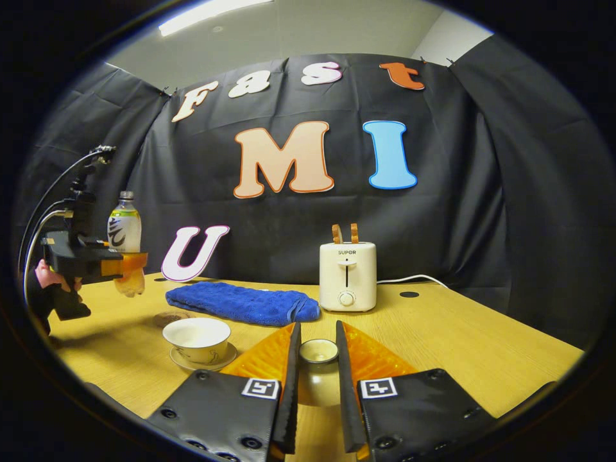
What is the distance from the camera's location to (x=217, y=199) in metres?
0.822

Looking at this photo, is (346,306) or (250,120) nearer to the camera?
(346,306)

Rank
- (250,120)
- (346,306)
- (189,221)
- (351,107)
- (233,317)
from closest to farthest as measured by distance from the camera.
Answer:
(233,317), (346,306), (351,107), (250,120), (189,221)

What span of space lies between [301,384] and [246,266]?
76.8 centimetres

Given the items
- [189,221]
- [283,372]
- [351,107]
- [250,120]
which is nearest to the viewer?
[283,372]

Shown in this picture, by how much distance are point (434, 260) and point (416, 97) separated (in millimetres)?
760

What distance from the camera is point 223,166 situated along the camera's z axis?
2.617 feet

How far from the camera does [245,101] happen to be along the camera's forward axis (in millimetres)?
779

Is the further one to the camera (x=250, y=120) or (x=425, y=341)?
(x=250, y=120)

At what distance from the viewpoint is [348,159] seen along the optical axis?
2.204ft

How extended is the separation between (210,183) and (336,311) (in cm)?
77.6

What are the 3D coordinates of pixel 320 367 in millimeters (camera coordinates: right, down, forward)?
(6, 92, 97)

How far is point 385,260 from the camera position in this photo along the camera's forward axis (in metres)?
0.649

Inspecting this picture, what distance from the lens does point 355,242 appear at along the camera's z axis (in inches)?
19.71

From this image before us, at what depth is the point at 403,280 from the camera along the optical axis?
636 millimetres

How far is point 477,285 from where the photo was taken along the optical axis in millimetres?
526

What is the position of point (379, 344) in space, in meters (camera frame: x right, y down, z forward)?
(0.042, 0.077, 0.100)

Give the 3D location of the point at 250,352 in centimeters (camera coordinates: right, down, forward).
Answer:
(-3.4, 7.8, 9.5)

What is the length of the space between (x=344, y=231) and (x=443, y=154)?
0.492 metres

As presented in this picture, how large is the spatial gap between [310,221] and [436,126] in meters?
0.654

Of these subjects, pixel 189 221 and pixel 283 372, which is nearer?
pixel 283 372

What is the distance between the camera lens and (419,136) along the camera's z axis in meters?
0.600

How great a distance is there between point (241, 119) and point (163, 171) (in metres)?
0.552
